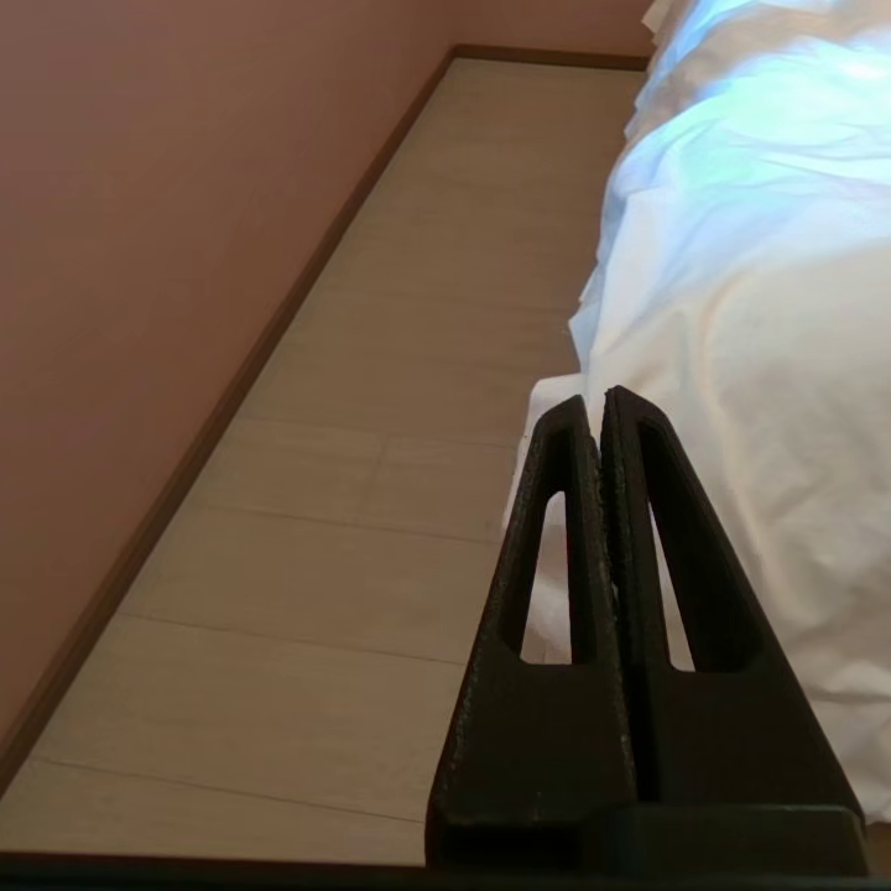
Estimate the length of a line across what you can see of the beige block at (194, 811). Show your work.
Actual size ≈ 43.7 cm
Opposite edges: (2, 804), (409, 820)
Apparent size = sqrt((409 - 2)^2 + (820 - 804)^2) = 407 px
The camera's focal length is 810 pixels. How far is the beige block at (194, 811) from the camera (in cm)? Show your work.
Depth = focal length * actual size / apparent size = 810 * 43.7 / 407 = 87.0 cm
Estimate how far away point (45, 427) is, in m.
0.865
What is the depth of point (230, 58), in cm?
115.2
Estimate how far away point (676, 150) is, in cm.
76.3
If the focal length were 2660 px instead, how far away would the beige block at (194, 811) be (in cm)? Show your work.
Depth = focal length * actual size / apparent size = 2660 * 43.7 / 407 = 285.6 cm
